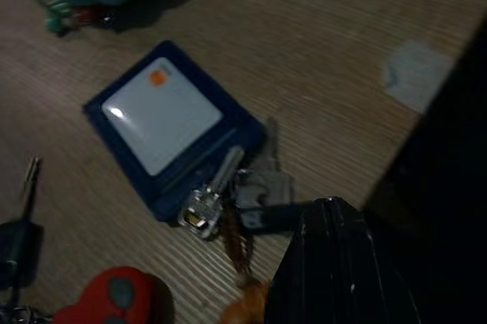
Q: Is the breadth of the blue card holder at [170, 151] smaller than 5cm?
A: no
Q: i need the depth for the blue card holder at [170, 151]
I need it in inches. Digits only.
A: 7.9
